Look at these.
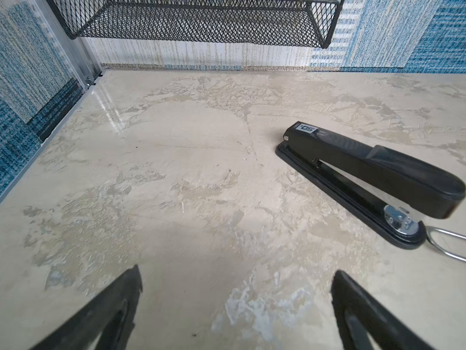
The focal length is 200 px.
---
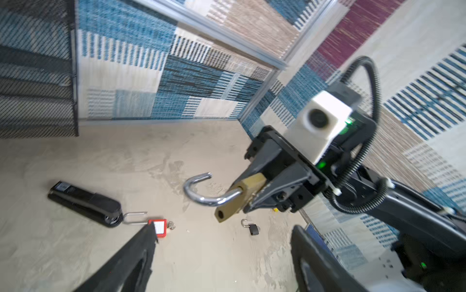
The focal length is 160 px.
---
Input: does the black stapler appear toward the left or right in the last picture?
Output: Left
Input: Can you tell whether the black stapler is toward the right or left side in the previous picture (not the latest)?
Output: Right
